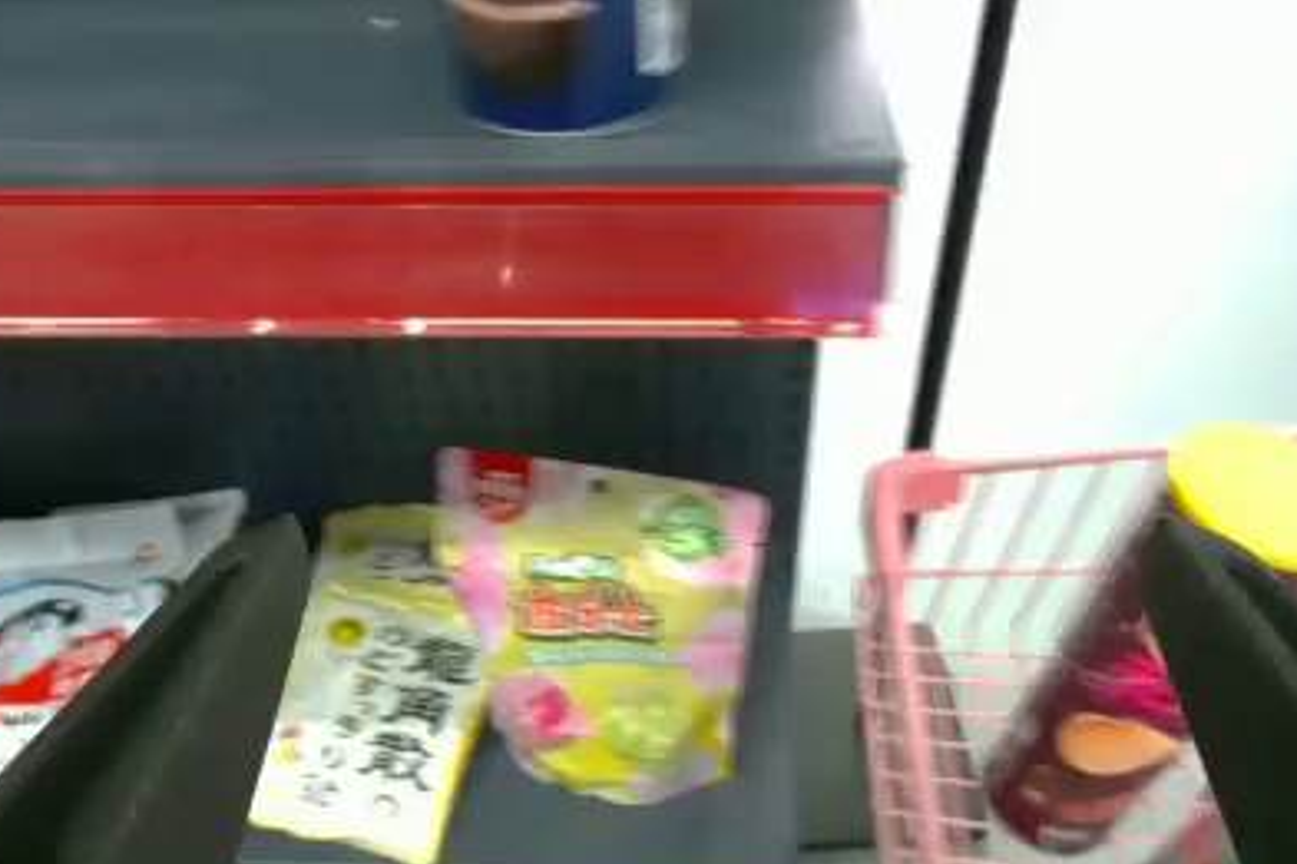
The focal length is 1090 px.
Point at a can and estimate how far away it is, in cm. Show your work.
Location: (567, 57)
Endpoints: (461, 66), (679, 66)
Size in pixels = 679 - 461 = 218 px
Actual size ≈ 6.2 cm
Depth = focal length × actual size / size in pixels = 1090 × 6.2 / 218 = 31.0 cm
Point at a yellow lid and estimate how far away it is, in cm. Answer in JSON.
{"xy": [1268, 491], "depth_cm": 37.3}
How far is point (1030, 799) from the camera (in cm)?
49.3
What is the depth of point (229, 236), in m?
0.303
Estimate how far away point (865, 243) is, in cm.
29.7
